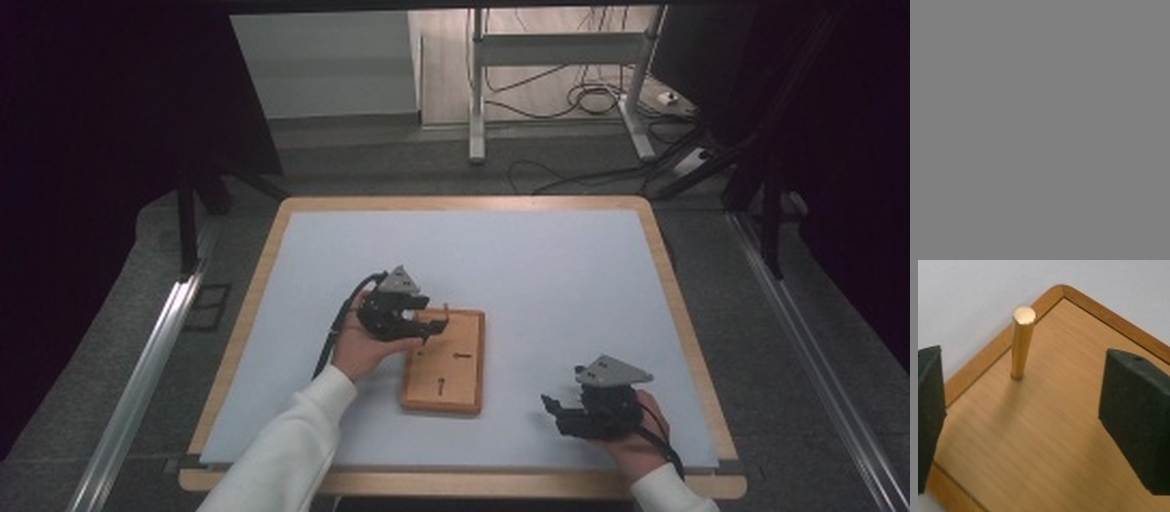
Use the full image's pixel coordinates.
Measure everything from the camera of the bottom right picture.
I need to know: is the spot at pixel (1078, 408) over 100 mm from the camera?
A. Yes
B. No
A
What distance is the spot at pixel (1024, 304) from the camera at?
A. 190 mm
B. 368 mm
A
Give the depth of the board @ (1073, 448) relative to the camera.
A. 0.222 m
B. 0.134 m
B
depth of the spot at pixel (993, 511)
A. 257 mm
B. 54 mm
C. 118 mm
C
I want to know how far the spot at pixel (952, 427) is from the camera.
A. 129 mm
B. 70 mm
A
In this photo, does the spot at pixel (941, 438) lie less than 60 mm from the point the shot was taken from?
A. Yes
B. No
B
